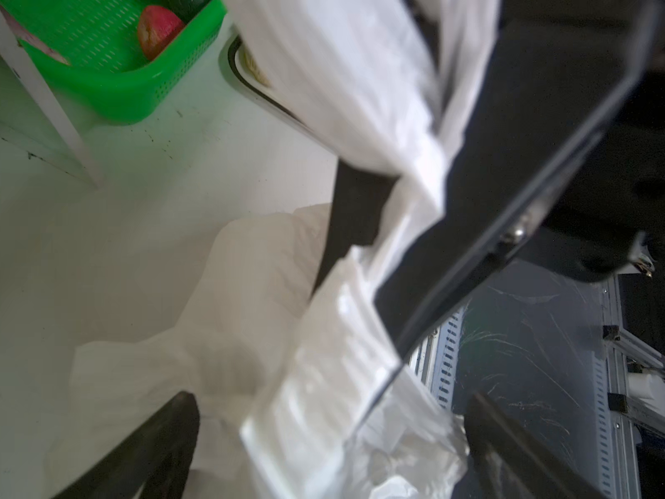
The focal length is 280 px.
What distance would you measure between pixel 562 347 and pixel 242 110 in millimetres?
653

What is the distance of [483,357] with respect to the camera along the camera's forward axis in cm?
42.6

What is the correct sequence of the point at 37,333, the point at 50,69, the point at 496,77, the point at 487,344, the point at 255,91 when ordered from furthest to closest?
the point at 487,344, the point at 255,91, the point at 37,333, the point at 50,69, the point at 496,77

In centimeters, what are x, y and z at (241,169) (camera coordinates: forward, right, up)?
(34.5, -11.3, 9.3)

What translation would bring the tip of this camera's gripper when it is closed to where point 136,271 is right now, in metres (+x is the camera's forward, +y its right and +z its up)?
(0.181, -0.193, 0.030)

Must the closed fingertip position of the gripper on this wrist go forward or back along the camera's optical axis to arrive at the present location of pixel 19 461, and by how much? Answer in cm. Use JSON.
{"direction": "forward", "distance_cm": 12.1}

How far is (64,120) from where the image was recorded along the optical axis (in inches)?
7.87

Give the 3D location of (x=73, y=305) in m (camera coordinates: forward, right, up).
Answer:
(0.251, -0.233, -0.047)

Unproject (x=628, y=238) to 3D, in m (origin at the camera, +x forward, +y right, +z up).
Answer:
(0.072, 0.077, 0.003)

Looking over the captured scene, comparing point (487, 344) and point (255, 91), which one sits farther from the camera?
point (487, 344)

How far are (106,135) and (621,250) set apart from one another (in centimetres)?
40.2

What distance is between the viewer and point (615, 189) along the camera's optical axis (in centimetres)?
6.6

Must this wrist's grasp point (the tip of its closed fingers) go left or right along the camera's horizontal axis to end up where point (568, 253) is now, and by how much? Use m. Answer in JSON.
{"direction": "right", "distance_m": 0.070}

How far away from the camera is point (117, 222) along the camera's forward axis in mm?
279

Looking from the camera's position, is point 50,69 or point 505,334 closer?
point 50,69

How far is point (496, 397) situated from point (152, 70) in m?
0.558

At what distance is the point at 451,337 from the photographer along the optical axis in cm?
41.0

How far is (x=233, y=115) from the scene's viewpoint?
0.358 metres

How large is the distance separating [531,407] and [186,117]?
63.1cm

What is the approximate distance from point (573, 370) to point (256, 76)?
0.699 metres

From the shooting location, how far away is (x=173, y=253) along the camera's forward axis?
292 millimetres

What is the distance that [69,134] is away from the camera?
0.210m

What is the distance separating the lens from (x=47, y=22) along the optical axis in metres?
0.294

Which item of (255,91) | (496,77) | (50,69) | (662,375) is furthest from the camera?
(662,375)

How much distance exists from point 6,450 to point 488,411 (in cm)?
33.9

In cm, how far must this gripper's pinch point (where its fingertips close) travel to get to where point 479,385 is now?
40.6

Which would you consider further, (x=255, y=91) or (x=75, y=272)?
(x=255, y=91)
